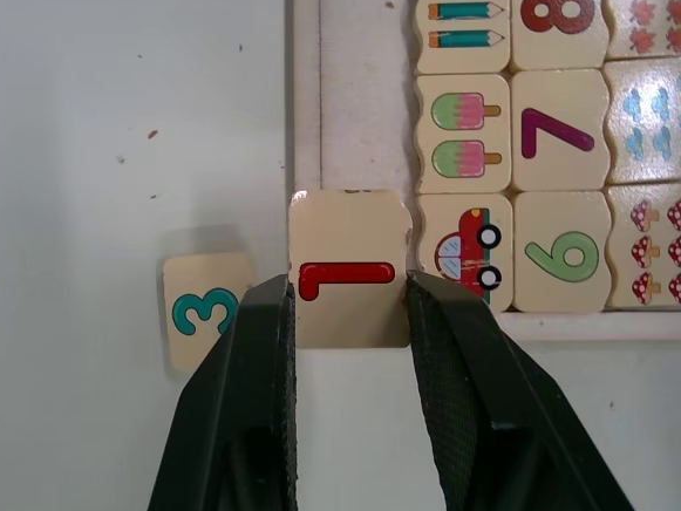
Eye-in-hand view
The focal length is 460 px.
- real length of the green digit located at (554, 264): 2.0 cm.
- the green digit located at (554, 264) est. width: 1.3 cm.
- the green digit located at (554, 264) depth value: 13.5 cm.
